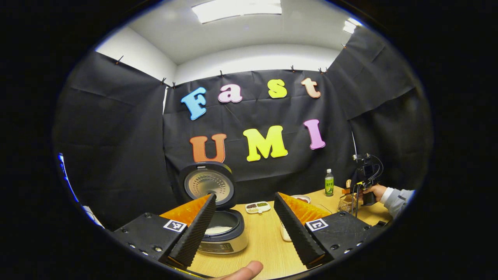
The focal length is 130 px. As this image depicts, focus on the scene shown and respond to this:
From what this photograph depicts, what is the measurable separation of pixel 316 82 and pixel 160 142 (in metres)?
1.58

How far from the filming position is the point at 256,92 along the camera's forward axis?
102.7cm

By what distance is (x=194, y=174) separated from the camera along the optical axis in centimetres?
40.6

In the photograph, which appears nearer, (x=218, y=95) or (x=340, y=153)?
(x=340, y=153)

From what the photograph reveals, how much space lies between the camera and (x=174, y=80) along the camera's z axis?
1.43 m

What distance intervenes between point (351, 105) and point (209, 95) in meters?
1.35

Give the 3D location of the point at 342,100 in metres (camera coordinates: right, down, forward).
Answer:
(0.908, -0.432, 0.885)

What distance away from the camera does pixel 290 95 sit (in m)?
1.02

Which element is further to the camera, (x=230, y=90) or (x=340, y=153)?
(x=230, y=90)

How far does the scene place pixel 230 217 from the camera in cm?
39.1

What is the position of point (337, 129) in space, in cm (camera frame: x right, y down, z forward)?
(77.8, -11.1, 88.4)

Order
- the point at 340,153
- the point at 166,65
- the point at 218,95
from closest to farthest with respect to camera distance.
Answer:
the point at 340,153
the point at 218,95
the point at 166,65

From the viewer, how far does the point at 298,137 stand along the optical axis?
0.93 m

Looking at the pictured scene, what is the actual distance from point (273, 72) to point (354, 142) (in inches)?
42.58

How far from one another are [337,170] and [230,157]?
2.953 feet

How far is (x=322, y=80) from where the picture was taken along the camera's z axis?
0.97 m

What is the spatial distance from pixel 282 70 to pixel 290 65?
206 millimetres

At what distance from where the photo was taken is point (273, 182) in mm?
876

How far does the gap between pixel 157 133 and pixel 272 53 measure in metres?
1.68

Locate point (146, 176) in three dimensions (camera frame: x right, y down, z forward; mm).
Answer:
(-752, 307, 664)

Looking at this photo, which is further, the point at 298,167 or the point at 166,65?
the point at 166,65

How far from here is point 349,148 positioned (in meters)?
0.81

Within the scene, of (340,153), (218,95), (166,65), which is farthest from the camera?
(166,65)
